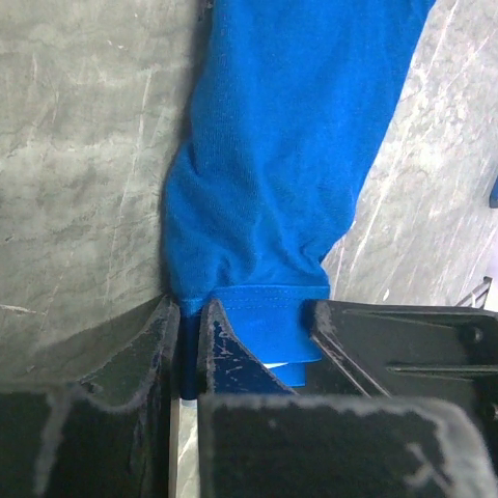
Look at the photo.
**What's the depth to the blue cloth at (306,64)?**
15.3 cm

**Is the blue cloth left or right of the gripper, and by how much?**
right 3.8 cm

